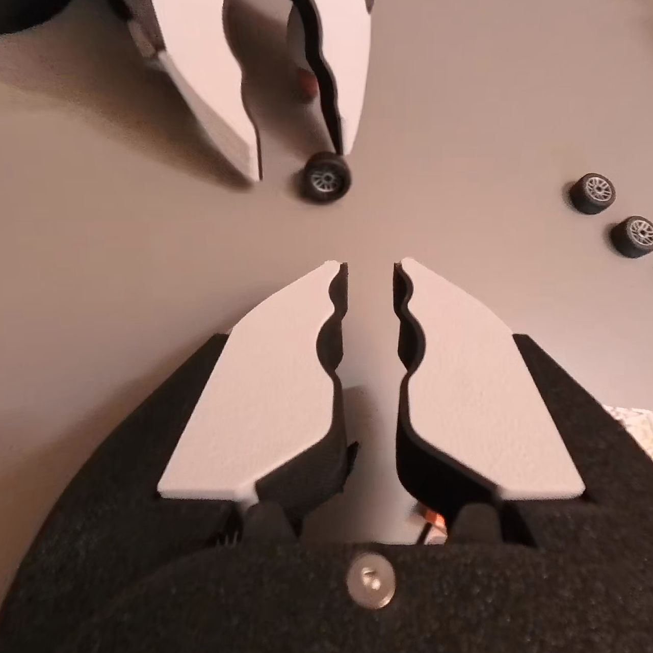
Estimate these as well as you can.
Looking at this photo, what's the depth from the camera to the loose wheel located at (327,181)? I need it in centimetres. 18.3 cm or so.
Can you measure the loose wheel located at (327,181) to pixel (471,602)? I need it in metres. I get 0.167 m.
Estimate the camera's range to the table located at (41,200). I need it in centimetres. I'd estimate 18.1 cm.
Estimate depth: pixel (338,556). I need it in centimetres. The camera is 5.5 cm from pixel (338,556).
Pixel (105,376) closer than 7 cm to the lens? No
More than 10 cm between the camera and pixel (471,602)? No
